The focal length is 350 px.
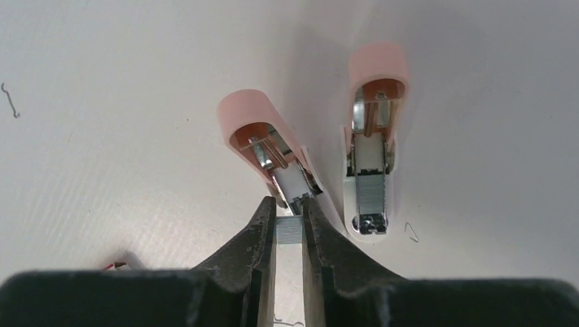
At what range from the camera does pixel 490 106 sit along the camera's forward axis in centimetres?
18.5

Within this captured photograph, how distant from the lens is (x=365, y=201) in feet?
0.594

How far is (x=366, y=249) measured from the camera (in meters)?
0.201

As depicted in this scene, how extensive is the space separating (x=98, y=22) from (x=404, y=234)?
21.2cm

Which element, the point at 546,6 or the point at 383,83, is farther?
the point at 546,6

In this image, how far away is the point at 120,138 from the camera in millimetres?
206

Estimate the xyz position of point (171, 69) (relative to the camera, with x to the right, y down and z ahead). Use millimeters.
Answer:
(-67, -53, 199)

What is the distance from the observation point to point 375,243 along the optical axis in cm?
20.0

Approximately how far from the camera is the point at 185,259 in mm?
212

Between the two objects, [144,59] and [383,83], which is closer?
[383,83]

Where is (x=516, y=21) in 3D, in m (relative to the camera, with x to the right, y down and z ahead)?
(0.119, -0.074, 0.179)

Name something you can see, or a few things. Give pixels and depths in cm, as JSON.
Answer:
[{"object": "short silver staple strip", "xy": [289, 230], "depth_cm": 19.2}]

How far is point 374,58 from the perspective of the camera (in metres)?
0.125

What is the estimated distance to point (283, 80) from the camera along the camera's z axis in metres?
0.194

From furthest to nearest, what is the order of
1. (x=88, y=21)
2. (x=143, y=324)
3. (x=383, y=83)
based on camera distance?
(x=88, y=21) → (x=383, y=83) → (x=143, y=324)

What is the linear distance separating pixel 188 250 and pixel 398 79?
15.6cm

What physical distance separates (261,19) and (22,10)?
0.459ft

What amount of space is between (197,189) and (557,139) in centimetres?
20.1
